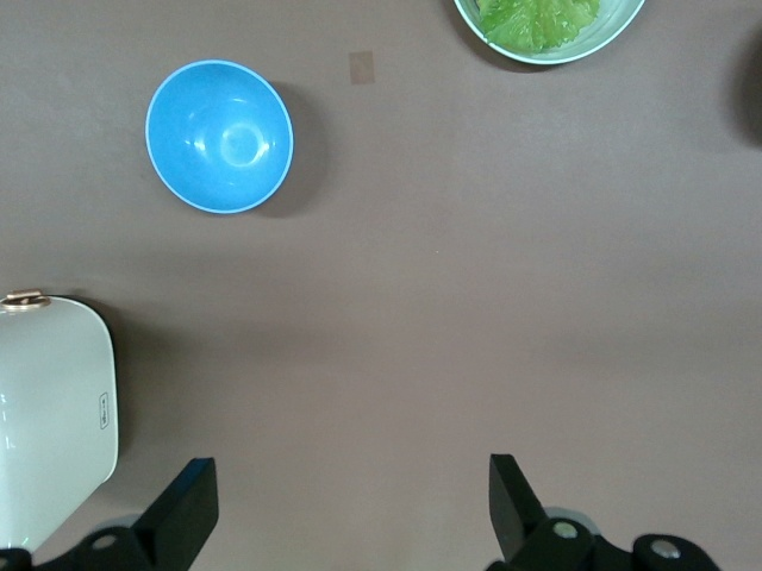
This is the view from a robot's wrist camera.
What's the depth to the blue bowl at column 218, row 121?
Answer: around 46.8 centimeters
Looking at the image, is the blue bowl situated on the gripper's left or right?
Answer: left
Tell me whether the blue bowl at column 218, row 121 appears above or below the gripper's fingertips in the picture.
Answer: above
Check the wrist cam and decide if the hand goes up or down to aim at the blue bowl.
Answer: up
